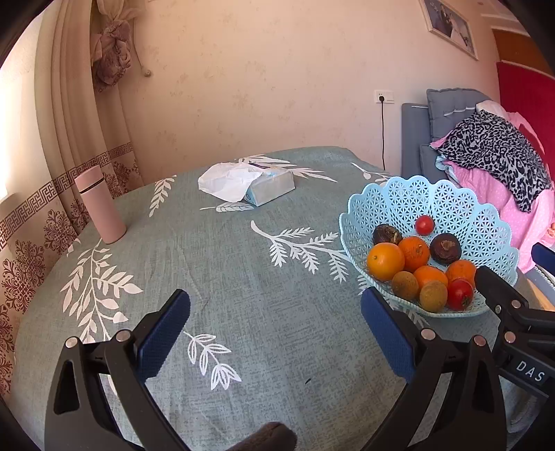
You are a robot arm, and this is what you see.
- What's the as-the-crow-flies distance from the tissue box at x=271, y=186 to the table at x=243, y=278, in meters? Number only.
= 0.19
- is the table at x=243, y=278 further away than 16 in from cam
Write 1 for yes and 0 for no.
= 0
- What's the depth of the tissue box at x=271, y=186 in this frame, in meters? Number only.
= 0.37
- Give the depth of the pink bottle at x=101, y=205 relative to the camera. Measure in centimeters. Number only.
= 32
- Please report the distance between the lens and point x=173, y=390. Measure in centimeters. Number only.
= 13
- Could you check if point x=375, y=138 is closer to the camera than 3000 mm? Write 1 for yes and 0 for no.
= 1
